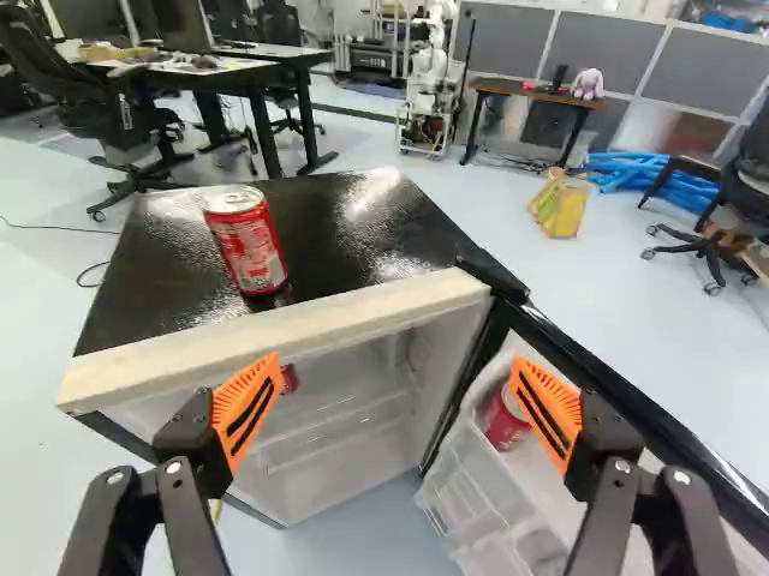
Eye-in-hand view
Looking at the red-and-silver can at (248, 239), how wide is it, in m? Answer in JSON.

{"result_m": 0.054}

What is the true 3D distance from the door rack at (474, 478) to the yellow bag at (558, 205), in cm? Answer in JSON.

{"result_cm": 195.8}

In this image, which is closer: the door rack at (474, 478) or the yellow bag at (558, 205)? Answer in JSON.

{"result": "door rack"}

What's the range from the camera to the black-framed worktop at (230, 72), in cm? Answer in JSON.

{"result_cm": 134.9}

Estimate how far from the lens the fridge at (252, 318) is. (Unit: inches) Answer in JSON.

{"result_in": 11.7}

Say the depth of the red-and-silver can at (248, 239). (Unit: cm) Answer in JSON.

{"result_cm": 27.5}

